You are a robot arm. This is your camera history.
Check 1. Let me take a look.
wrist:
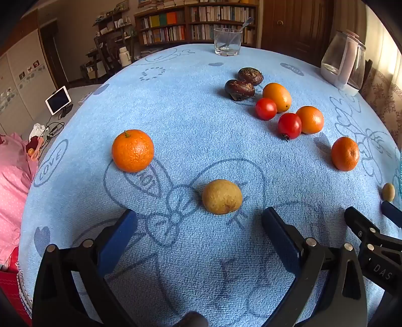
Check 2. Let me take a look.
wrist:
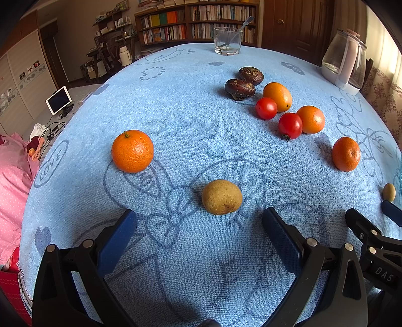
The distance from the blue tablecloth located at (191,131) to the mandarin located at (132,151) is 0.066 m.
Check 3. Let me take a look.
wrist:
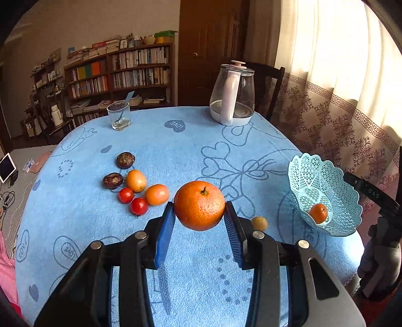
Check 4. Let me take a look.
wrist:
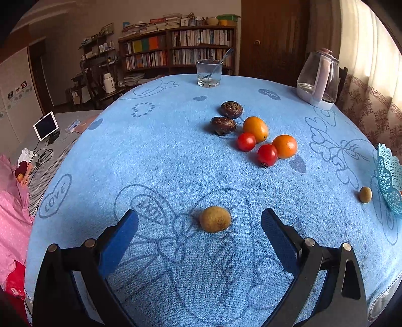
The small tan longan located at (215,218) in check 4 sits 0.124 m from the camera.
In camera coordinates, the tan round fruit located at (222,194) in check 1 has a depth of 0.096 m.
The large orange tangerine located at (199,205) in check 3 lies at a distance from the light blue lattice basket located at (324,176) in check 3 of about 0.363 m.
